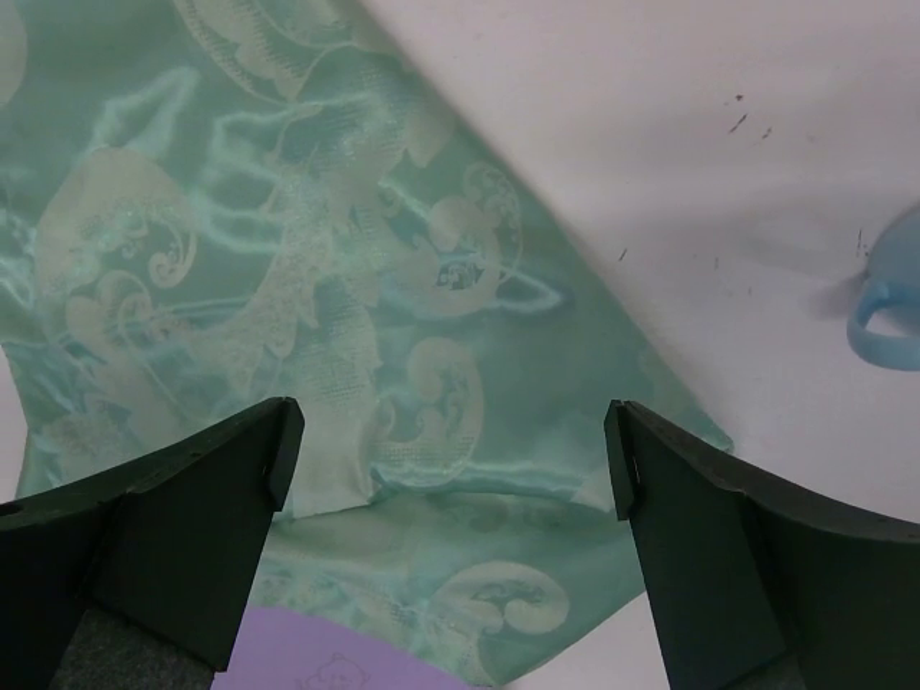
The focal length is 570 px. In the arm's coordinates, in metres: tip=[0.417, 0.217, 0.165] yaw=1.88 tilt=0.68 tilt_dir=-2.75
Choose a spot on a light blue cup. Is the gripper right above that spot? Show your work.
Light blue cup: at (877, 304)
Where the gripper would land: (482, 326)
Offset right in the image ~ 0.180 m
Offset up in the image ~ 0.015 m
Image right, in the arm's axes = (cos(yaw), sin(yaw)) = (cos(1.88), sin(1.88)) = (-0.304, 0.953)
Image up, in the arm's axes = (-sin(yaw), cos(yaw)) = (-0.953, -0.304)
Move = offset right * image right + offset up * image up = 0.180 * (-0.304, 0.953) + 0.015 * (-0.953, -0.304) = (-0.069, 0.167) m
Target = tip + move = (0.417, 0.217) + (-0.069, 0.167) = (0.348, 0.384) m
Distance to move = sqrt((-0.069)**2 + 0.167**2) = 0.181 m
Lined up (within 0.02 m)? 0.181 >= 0.02, so no
